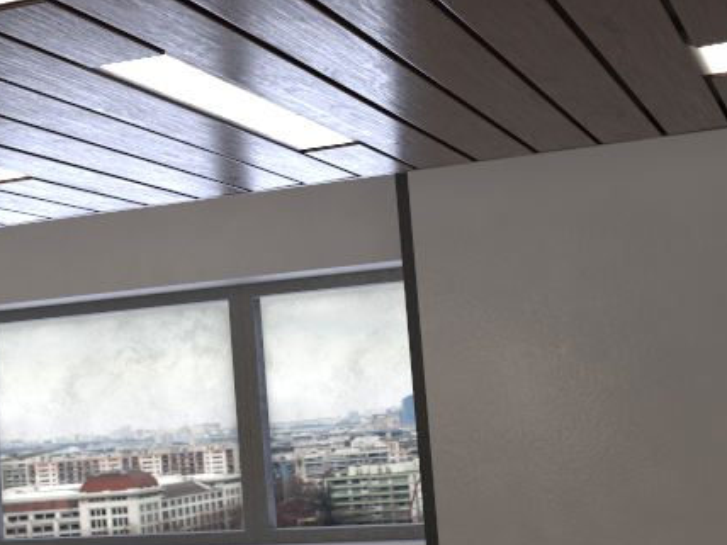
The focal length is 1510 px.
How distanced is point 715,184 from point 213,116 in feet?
9.68

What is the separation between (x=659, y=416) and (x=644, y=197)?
942 millimetres

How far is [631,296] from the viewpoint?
666cm

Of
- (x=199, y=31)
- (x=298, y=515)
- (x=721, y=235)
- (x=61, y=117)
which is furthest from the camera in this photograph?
(x=298, y=515)

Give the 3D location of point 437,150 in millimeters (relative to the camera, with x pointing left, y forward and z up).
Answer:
(-248, 5200, 418)

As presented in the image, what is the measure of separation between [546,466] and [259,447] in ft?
6.62

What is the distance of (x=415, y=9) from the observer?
3.35m

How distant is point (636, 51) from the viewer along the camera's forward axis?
3982 mm

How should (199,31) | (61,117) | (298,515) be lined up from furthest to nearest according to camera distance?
1. (298,515)
2. (61,117)
3. (199,31)

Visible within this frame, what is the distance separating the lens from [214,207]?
7985mm

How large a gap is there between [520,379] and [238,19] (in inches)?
148

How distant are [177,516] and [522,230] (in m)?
2.82

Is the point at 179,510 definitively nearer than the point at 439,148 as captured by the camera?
No

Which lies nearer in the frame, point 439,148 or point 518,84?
point 518,84

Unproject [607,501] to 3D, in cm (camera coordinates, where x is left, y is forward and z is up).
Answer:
(-104, 664, -99)

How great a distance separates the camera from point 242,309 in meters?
8.30

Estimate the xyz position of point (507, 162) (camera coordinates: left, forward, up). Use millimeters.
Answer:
(-636, 6867, 495)

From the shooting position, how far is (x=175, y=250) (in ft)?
26.4

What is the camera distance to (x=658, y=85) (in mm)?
4449

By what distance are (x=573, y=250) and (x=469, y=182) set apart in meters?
0.56

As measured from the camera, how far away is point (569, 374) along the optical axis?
672 centimetres

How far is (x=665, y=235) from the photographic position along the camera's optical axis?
664 centimetres

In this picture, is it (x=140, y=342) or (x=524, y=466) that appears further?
(x=140, y=342)
